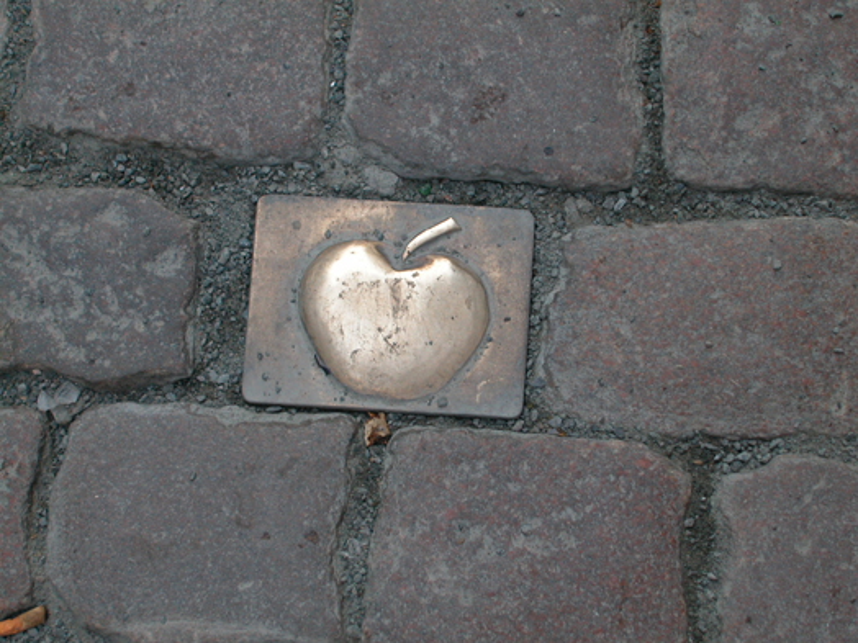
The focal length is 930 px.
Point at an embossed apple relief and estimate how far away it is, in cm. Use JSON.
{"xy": [393, 316], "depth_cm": 39.3}
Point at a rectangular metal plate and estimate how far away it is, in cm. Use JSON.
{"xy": [393, 229], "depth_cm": 40.7}
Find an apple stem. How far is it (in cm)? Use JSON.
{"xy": [431, 234], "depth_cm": 40.5}
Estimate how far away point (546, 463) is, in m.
0.391
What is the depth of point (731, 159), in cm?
40.8
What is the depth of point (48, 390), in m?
0.405
